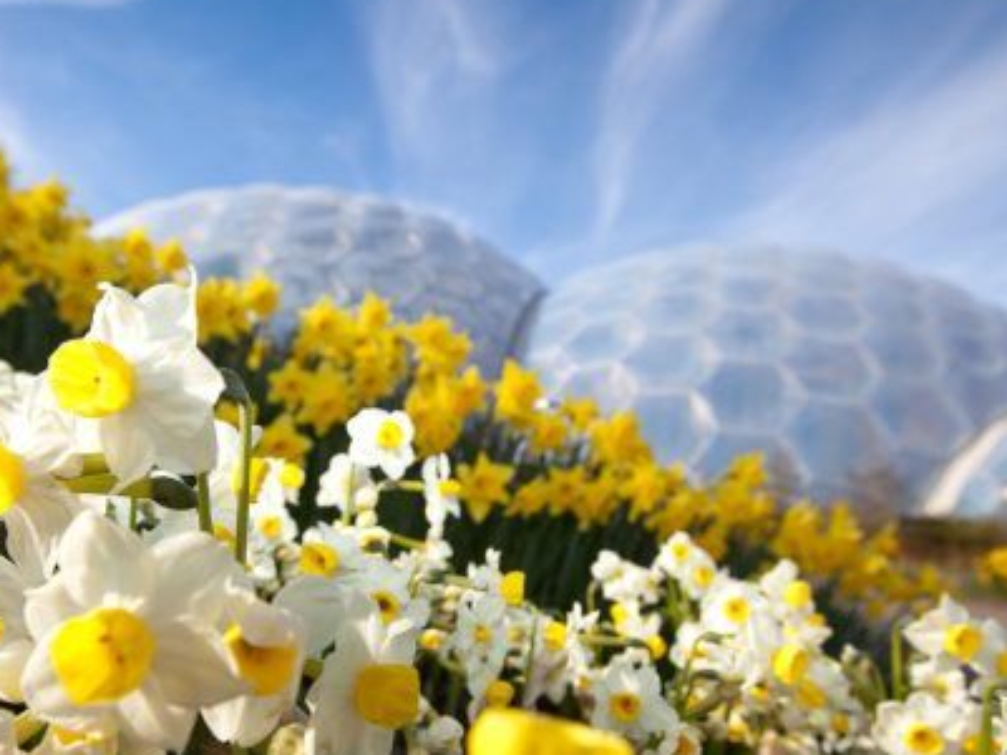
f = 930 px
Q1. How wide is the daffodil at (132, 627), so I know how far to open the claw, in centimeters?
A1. Around 4.9 cm across.

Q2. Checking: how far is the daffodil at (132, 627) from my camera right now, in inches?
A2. Looks like 7.9 in.

